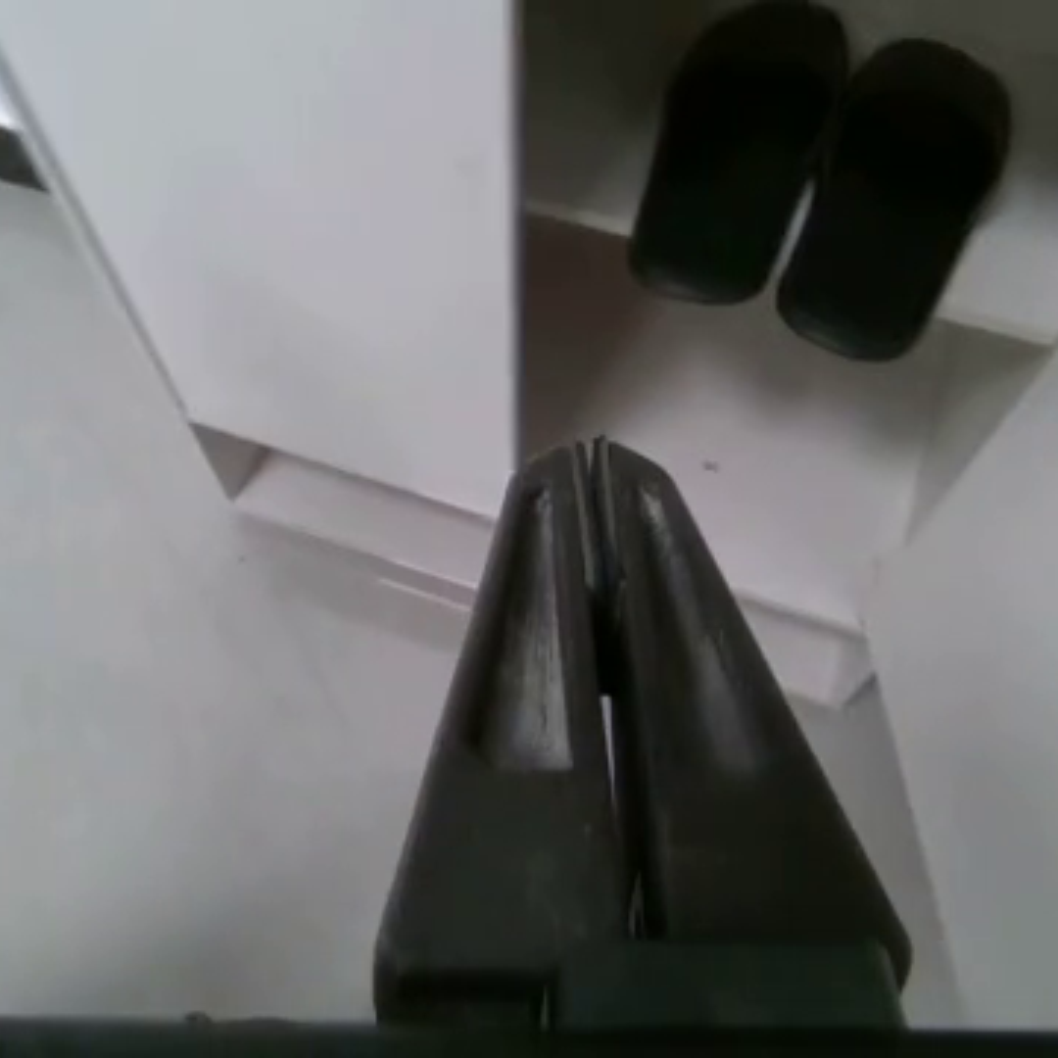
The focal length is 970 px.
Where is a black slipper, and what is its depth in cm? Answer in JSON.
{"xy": [750, 101], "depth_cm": 53.4}
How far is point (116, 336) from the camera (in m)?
0.960
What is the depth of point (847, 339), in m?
0.490
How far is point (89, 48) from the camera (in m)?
0.503
